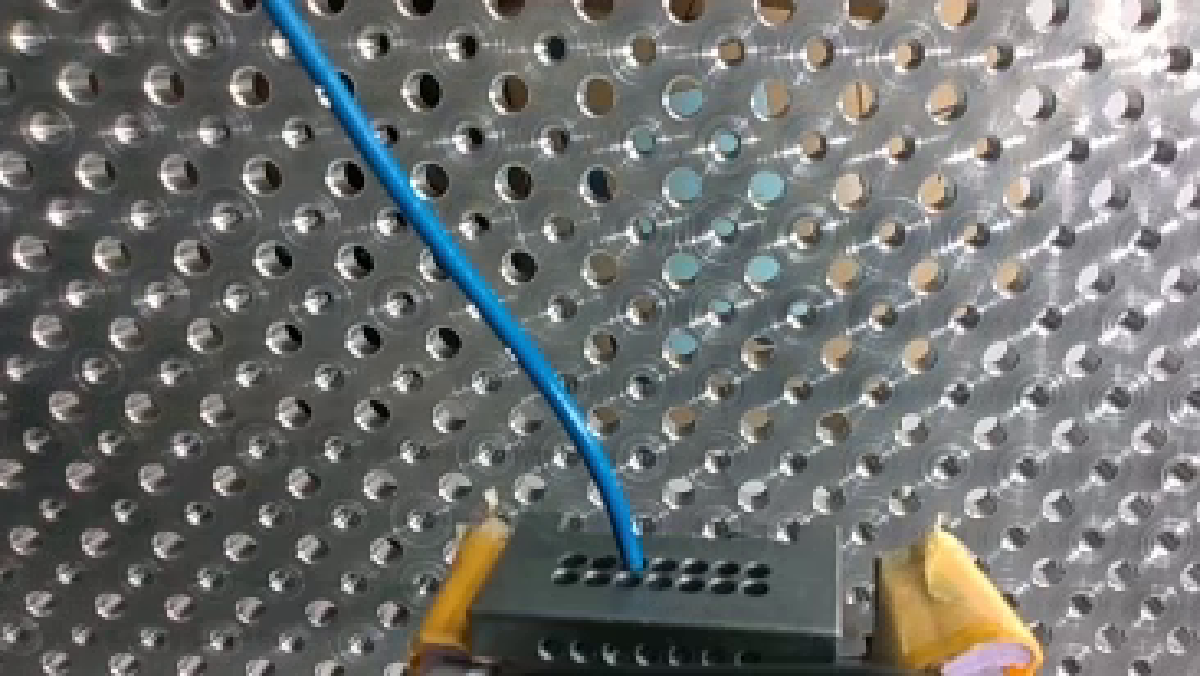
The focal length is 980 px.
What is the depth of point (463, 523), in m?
0.271
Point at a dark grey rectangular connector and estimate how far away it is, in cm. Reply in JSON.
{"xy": [732, 602], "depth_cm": 11.0}
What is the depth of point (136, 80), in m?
0.231
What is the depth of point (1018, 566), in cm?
27.1
